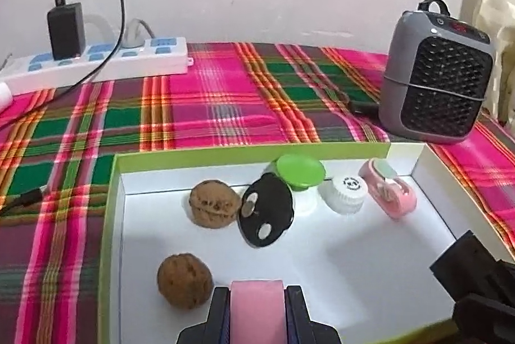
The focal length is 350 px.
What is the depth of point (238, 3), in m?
0.49
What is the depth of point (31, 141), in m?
0.27
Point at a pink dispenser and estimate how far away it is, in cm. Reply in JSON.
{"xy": [257, 320], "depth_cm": 10.3}
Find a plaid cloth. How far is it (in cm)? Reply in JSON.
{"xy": [14, 335], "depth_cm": 14.8}
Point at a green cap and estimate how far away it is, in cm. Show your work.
Pixel: (301, 173)
Endpoints: (277, 172), (325, 172)
Span in the image = 325 - 277 = 48 px
True span: about 3.2 cm
Depth = focal length * true span / span in the image = 350 * 3.2 / 48 = 23.3 cm
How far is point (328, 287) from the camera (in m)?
0.20
